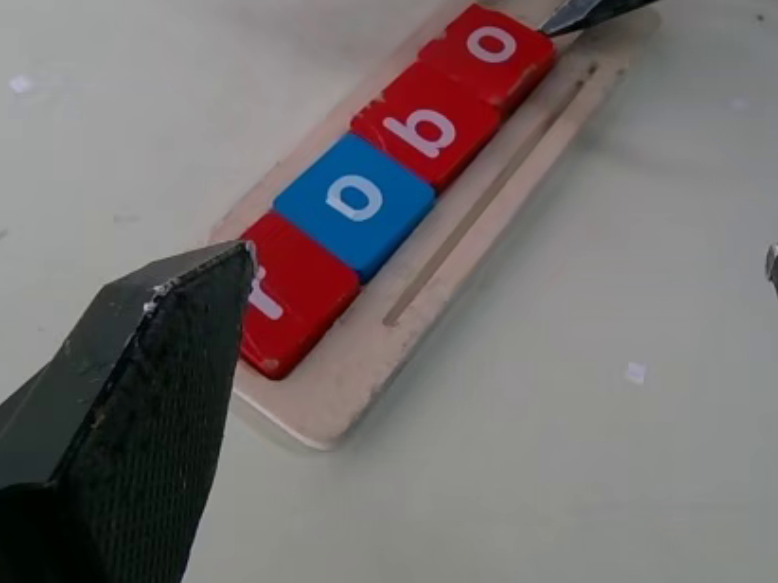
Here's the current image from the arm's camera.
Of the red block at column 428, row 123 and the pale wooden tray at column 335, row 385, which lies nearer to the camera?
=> the pale wooden tray
